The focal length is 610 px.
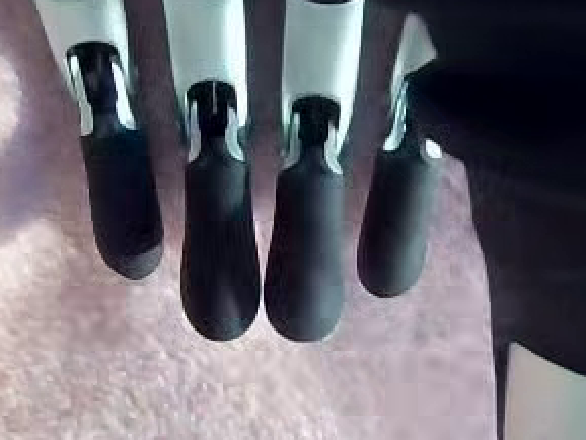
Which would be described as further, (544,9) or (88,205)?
(88,205)

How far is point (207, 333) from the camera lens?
13.9 centimetres

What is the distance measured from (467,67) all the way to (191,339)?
9.5 cm

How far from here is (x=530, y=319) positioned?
0.237 feet

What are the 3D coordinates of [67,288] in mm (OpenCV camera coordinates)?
(-48, 15, 136)

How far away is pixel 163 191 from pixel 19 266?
33 millimetres

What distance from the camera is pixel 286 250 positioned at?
0.134 metres

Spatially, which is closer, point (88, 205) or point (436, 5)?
point (436, 5)

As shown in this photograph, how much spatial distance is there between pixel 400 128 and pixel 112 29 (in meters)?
0.061

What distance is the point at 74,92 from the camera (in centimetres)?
13.5

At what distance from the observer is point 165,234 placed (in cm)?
13.7

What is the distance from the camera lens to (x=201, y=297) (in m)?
0.135

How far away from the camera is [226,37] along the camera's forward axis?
0.123 metres

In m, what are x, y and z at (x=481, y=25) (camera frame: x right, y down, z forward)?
(0.018, -0.018, 0.056)

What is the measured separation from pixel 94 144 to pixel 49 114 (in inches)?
0.42

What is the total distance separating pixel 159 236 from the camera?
0.137m

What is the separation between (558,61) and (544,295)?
0.028 m

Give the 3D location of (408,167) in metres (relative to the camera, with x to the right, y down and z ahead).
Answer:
(0.024, -0.011, 0.128)

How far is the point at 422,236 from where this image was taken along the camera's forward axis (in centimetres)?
13.4

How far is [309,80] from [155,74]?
0.118 ft
